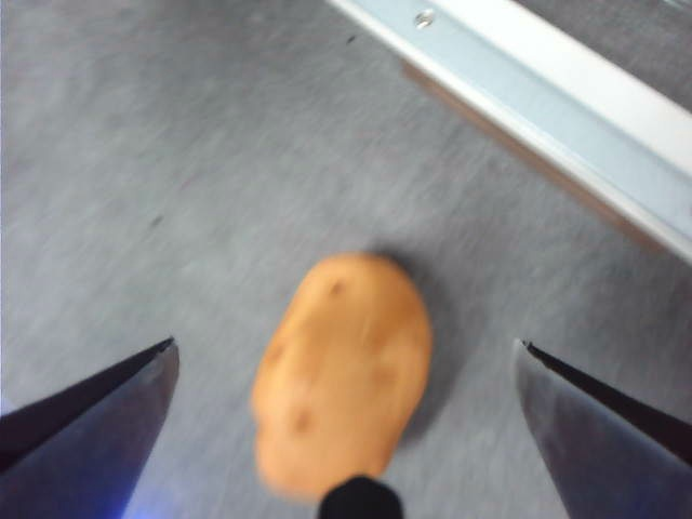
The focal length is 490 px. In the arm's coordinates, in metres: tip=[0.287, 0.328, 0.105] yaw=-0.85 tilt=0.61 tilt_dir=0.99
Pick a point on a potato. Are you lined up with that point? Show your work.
Potato: pixel (343, 369)
Where the gripper would land if lowered straight down: (372, 354)
Gap right in the picture ≈ -0.010 m
Gap up in the picture ≈ -0.006 m
Picture right, in the arm's axes = (cos(yaw), sin(yaw)) = (cos(-0.85), sin(-0.85)) = (0.660, -0.751)
Picture up, in the arm's axes = (-sin(yaw), cos(yaw)) = (0.751, 0.660)
Move = gap right × picture right + gap up × picture up = -0.010 × (0.660, -0.751) + (-0.006) × (0.751, 0.660) = (-0.011, 0.004) m
Target = tip + move = (0.287, 0.328) + (-0.011, 0.004) = (0.276, 0.332) m
Distance to move = √((-0.011)² + 0.004²) = 0.012 m
Lined up (within 0.02 m)? 0.012 < 0.02, so yes
